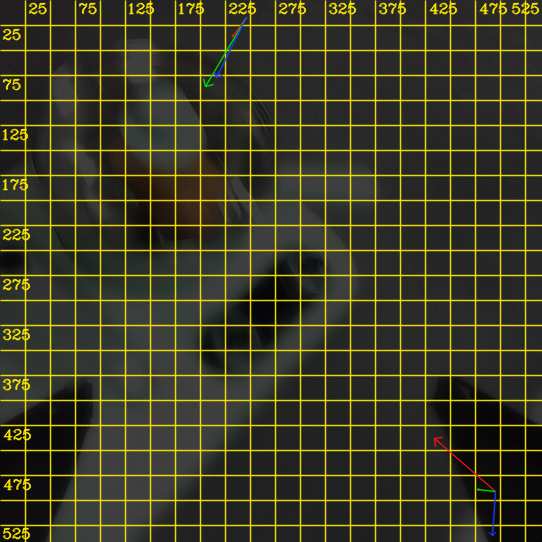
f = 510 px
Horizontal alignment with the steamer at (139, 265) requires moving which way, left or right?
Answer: left
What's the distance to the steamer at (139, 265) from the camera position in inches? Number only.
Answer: 12.4
